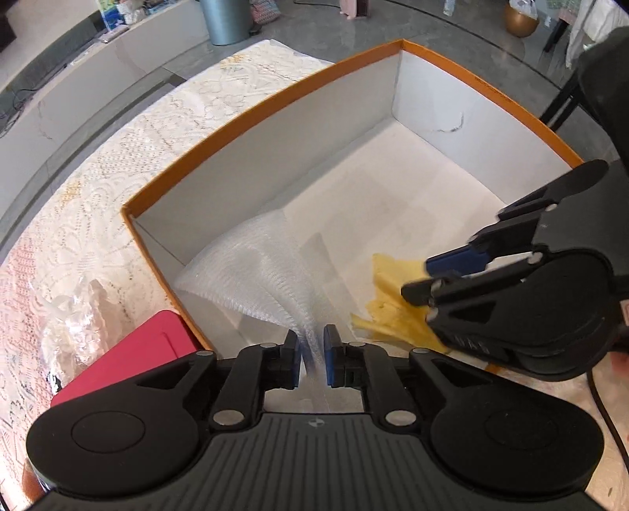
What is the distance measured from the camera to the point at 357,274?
240 mm

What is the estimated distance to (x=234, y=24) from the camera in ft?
3.419

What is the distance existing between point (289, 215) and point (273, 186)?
3.1 cm

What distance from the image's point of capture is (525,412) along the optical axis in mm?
50

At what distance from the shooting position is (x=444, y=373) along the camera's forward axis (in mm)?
82

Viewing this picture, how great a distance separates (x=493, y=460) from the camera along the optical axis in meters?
0.040

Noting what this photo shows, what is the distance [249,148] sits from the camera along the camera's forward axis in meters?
0.194

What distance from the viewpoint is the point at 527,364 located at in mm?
71

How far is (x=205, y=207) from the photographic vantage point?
0.661ft

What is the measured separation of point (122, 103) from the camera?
1013 mm

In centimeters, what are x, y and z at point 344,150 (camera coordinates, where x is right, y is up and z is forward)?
(3.0, 11.5, 28.7)

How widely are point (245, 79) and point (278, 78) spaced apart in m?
0.050

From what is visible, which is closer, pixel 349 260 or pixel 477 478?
pixel 477 478

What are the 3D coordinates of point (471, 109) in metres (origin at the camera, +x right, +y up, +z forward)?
(0.148, 0.144, 0.222)

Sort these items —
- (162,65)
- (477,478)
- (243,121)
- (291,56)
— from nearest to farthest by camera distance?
(477,478) → (243,121) → (291,56) → (162,65)

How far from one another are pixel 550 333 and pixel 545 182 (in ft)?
0.749

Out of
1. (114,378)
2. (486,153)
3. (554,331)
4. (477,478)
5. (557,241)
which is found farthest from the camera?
(486,153)

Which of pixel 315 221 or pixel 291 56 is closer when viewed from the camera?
pixel 315 221

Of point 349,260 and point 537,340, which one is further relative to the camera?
point 349,260

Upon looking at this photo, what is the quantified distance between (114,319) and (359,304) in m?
0.204

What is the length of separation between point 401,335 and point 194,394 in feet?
0.566

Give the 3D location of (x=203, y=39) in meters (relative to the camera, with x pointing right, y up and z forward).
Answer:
(-0.595, 1.195, 1.151)

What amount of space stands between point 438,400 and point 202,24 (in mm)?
1739
